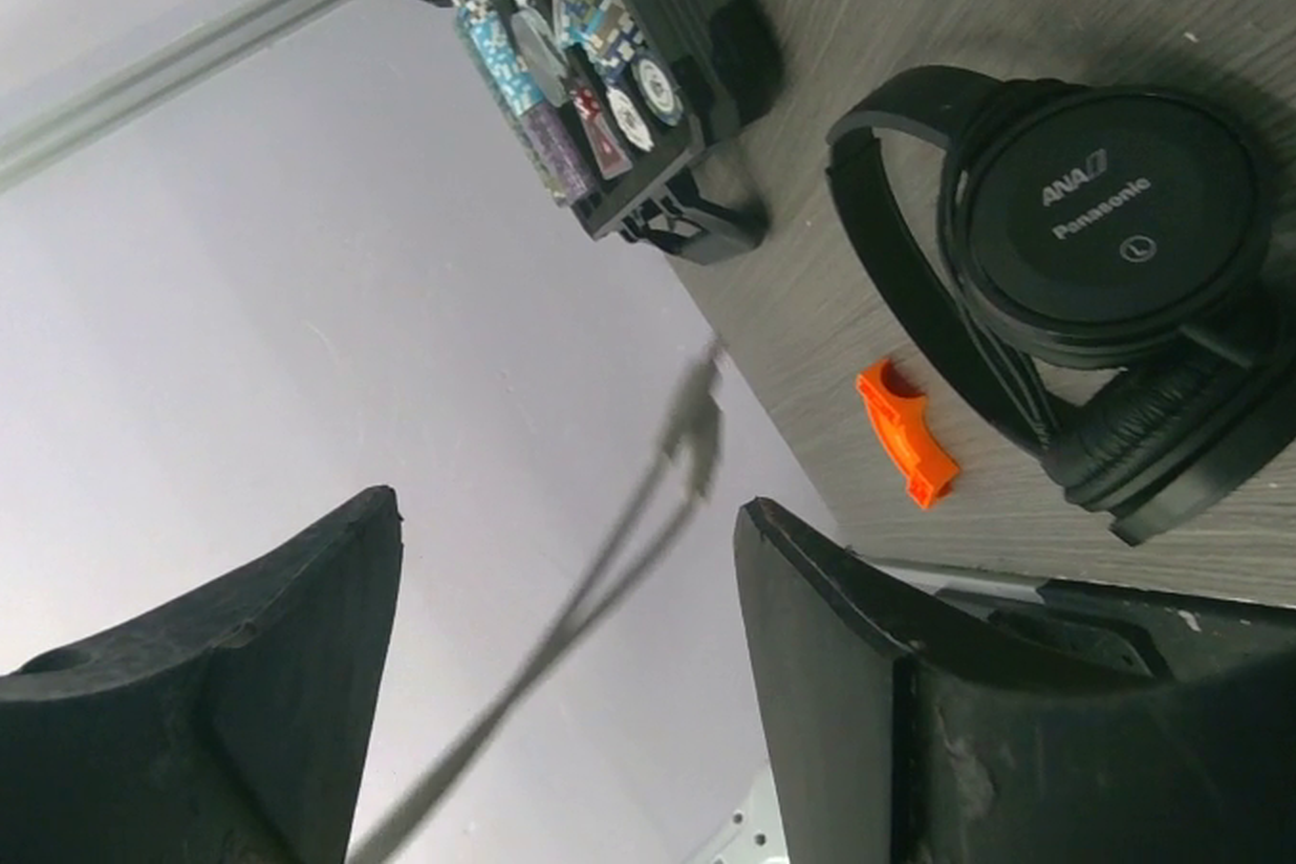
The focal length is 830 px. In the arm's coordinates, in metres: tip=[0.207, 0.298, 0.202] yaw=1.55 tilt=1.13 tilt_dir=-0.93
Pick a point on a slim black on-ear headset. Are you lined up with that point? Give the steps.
Slim black on-ear headset: pixel (1101, 209)
Spot straight below the gripper: right of the picture
Error right in the picture: about 0.004 m
Error up in the picture: about -0.044 m
Picture right, in the arm's axes = (cos(yaw), sin(yaw)) = (cos(1.55), sin(1.55)) = (0.021, 1.000)
Picture up, in the arm's axes = (-sin(yaw), cos(yaw)) = (-1.000, 0.021)
Move = error right * picture right + error up * picture up = 0.004 * (0.021, 1.000) + (-0.044) * (-1.000, 0.021) = (0.044, 0.003) m
Goal = tip + move = (0.207, 0.298) + (0.044, 0.003) = (0.251, 0.301) m
Length of the move = sqrt(0.044^2 + 0.003^2) = 0.044 m
Lined up (within 0.02 m)? 0.044 >= 0.02, so no
